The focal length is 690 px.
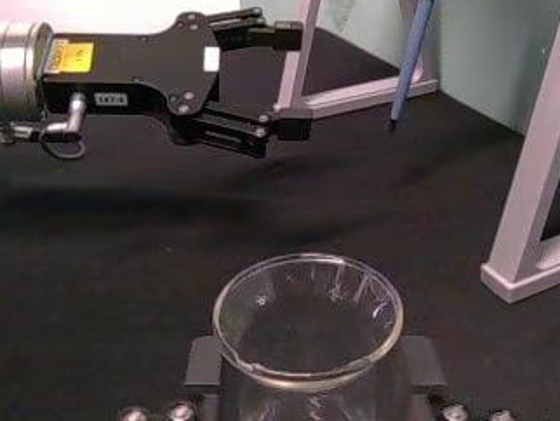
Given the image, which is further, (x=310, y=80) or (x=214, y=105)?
(x=310, y=80)

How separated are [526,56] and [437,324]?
27.9 cm

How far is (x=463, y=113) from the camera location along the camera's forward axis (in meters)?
0.62

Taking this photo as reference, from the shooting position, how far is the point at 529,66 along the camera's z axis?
548 mm

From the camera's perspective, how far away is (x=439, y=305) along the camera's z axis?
0.39 m

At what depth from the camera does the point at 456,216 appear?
0.47 metres

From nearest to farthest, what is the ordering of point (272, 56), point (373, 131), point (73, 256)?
point (73, 256)
point (373, 131)
point (272, 56)

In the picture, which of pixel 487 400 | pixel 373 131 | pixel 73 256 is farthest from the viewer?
pixel 373 131

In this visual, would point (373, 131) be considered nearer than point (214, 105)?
No

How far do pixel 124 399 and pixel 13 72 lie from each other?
179mm

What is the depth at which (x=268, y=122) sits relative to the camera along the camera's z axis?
0.36 m

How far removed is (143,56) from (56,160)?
0.715 feet

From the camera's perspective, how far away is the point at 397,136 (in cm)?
58.1

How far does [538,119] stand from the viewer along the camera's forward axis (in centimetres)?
35.8

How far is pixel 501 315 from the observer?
0.38 meters

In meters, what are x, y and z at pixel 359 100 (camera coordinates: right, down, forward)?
(0.074, -0.103, 0.629)

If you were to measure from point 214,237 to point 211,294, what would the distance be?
0.06 m

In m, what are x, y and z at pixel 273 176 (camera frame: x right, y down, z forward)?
(-0.004, -0.027, 0.526)

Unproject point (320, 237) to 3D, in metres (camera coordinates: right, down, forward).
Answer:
(0.027, 0.017, 0.453)

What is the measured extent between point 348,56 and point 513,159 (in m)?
0.28

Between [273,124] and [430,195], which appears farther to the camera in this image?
[430,195]

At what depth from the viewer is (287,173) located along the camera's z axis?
0.53 m

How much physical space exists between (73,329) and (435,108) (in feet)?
1.27
